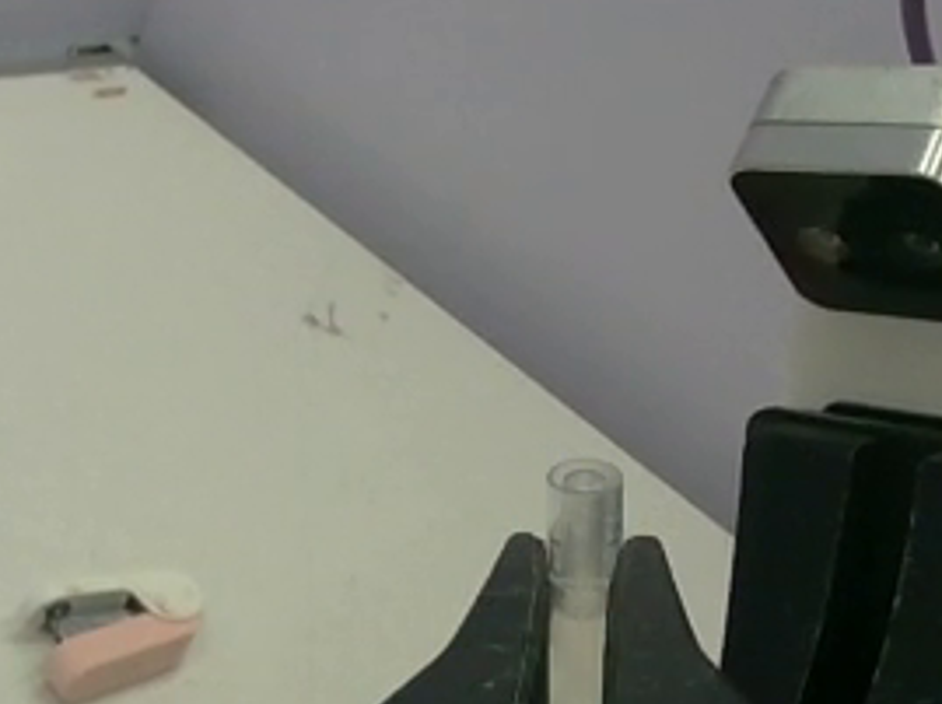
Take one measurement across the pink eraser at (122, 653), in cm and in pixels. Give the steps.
Real span ≈ 5.7 cm
Endpoints: (45, 680), (194, 628)
Apparent span = sqrt((194 - 45)^2 + (680 - 628)^2) = 158 px
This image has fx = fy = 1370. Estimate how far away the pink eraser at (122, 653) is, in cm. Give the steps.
Depth = focal length * real span / apparent span = 1370 * 5.7 / 158 = 49.4 cm
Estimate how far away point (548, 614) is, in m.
0.124
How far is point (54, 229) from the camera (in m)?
0.732
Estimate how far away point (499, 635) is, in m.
0.114
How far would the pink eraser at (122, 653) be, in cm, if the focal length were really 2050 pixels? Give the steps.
Depth = focal length * real span / apparent span = 2050 * 5.7 / 158 = 74.0 cm
